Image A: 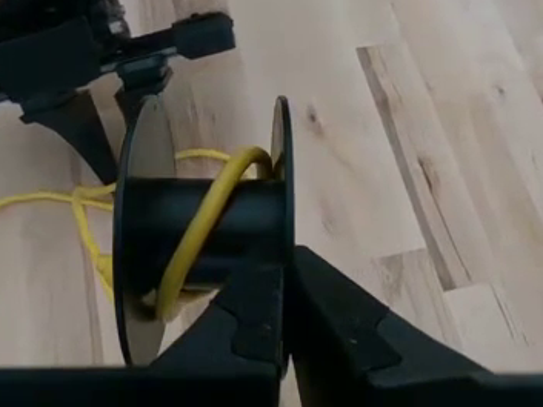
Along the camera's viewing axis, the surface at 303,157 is 36.2 centimeters out.
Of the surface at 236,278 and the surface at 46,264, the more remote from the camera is the surface at 46,264.
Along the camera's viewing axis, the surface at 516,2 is 42.9 centimeters out.
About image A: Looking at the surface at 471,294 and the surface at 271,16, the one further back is the surface at 271,16.
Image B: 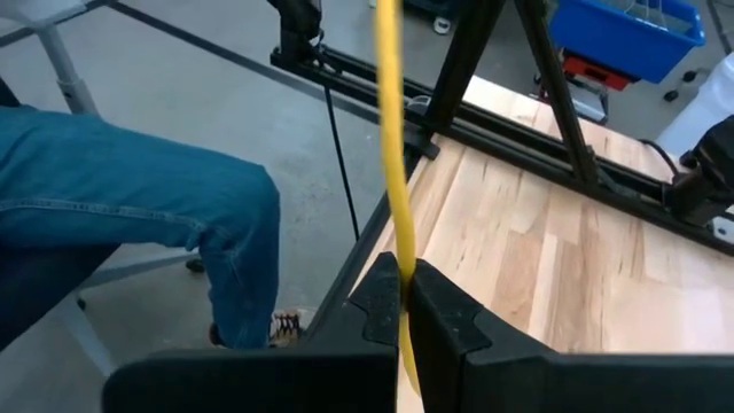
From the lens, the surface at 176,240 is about 56.5 centimeters away.
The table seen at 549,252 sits 45.5 centimeters from the camera.
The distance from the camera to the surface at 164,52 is 177.2 centimeters.
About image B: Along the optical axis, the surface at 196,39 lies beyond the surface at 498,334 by 180.3 centimeters.
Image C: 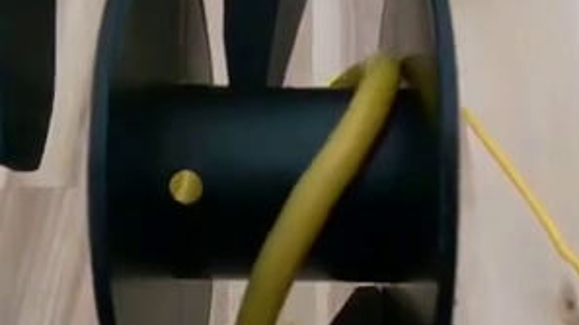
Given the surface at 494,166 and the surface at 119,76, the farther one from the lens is the surface at 494,166.
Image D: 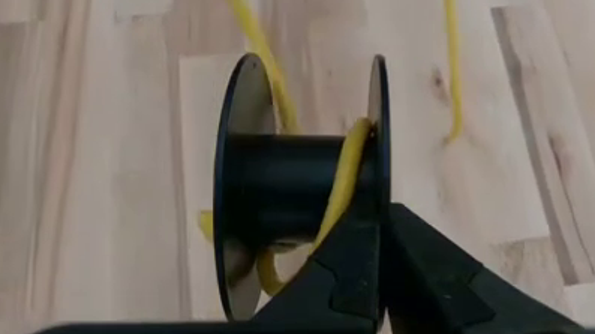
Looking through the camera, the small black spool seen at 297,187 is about 12.1 centimeters away.
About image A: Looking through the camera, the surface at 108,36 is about 25.7 centimeters away.
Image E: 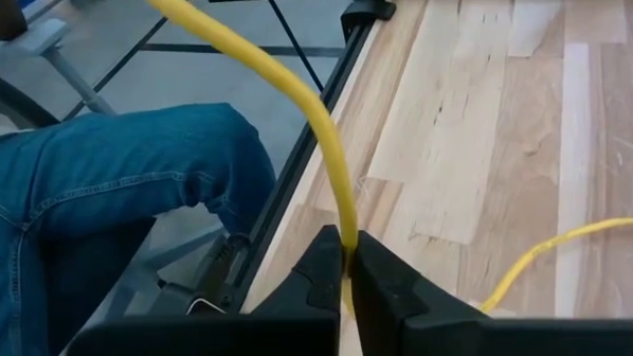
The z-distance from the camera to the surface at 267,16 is 201.6 centimeters.
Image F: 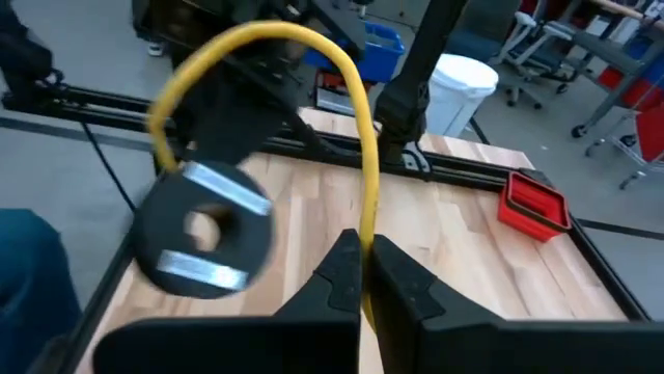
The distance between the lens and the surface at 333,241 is 49.5 centimeters.
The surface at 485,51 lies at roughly 250.9 centimeters from the camera.
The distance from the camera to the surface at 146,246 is 14.5 centimeters.
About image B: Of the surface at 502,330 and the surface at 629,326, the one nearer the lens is the surface at 502,330.
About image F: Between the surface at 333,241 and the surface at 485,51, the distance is 256.6 centimeters.
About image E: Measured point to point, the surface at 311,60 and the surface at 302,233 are 150.4 centimeters apart.
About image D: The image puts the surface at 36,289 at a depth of 29.2 centimeters.
